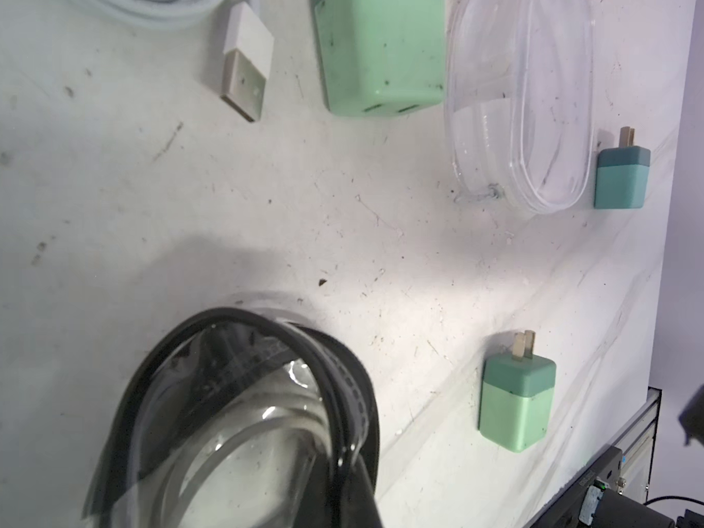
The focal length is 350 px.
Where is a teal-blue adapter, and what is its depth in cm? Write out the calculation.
Pixel: (620, 179)
Endpoints: (620, 208), (625, 127)
Apparent size = √((625 − 620)² + (208 − 127)²) = 81 px
Actual size ≈ 6.4 cm
Distance = focal length × actual size ÷ apparent size = 350 × 6.4 ÷ 81 = 27.7 cm
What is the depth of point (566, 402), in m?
0.303
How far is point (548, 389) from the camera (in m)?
0.206
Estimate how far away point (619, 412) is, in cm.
41.1
